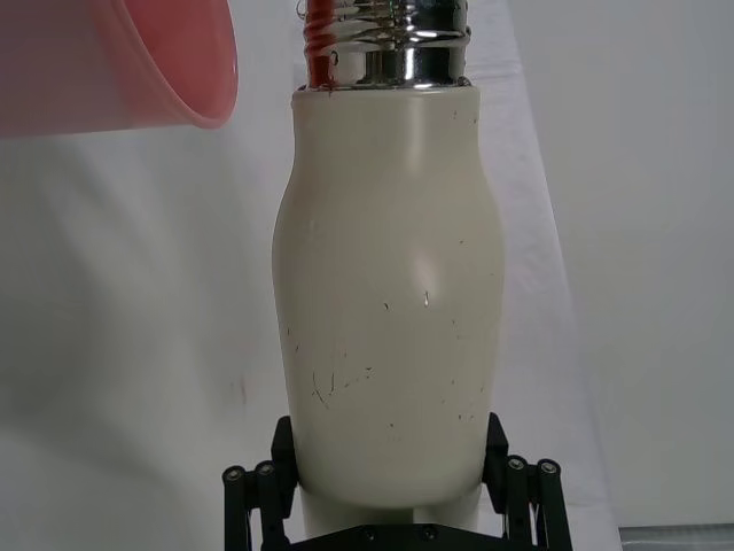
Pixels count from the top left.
Q: I need the actual distance from the spot at pixel (125,40) to the spot at pixel (171,445), not the on-screen one. Answer in cm. Answer in a sentence.
A: That's roughly 19.6 centimetres.
Q: For this image, determine the depth of the spot at pixel (125,40). Answer in cm. Tell me briefly.
A: Estimated at 9.1 centimetres.
Q: what depth is the spot at pixel (405,505) at
Answer in cm. Tell me briefly.
A: Close to 14.1 centimetres.
Q: How far is the spot at pixel (182,46) from the spot at pixel (405,505)? Answer in cm. Tell me briefly.
A: Close to 15.8 centimetres.
